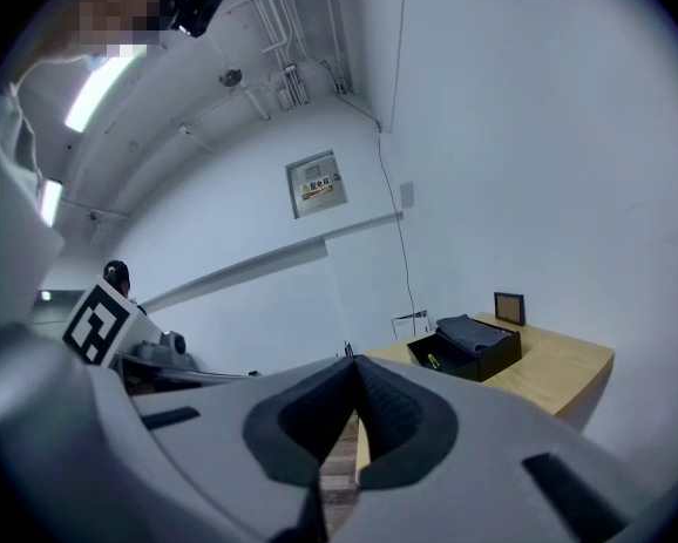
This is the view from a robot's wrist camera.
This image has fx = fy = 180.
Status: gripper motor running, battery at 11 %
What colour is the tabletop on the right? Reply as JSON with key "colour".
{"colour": "light brown"}
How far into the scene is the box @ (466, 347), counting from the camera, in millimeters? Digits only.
352
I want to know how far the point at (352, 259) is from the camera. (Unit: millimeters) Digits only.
1379
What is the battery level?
11 %
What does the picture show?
A wide-angle view past a gripper of a white-walled room with pipes on the ceiling, a wooden table holding a dark box, and a black-and-white marker at the left.
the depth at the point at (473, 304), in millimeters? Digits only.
750
